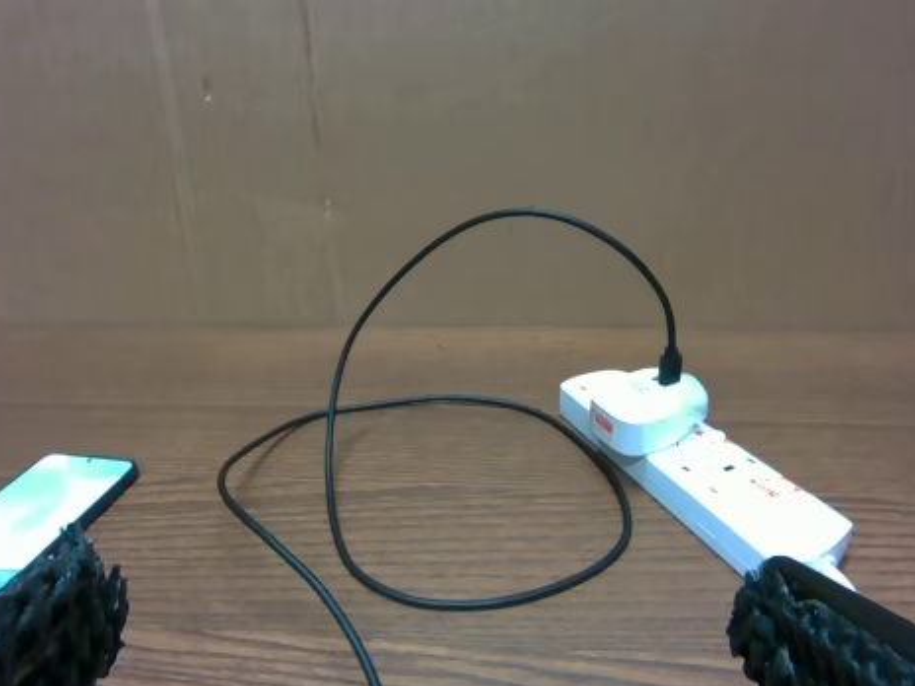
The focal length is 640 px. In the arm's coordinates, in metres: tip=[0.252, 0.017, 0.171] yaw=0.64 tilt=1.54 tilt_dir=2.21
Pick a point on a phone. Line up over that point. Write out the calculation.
Phone: pixel (62, 493)
Spot straight below the gripper: below the image
Offset right in the image ≈ -0.249 m
Offset up in the image ≈ 0.248 m
Image right, in the arm's axes = (cos(yaw), sin(yaw)) = (cos(0.64), sin(0.64)) = (0.802, 0.597)
Image up, in the arm's axes = (-sin(yaw), cos(yaw)) = (-0.597, 0.802)
Move = offset right × image right + offset up × image up = -0.249 × (0.802, 0.597) + 0.248 × (-0.597, 0.802) = (-0.348, 0.050) m
Target = tip + move = (0.252, 0.017) + (-0.348, 0.050) = (-0.096, 0.067) m
Length of the move = √((-0.348)² + 0.050²) = 0.352 m
Lined up already (within 0.02 m)? 0.352 ≥ 0.02, so no
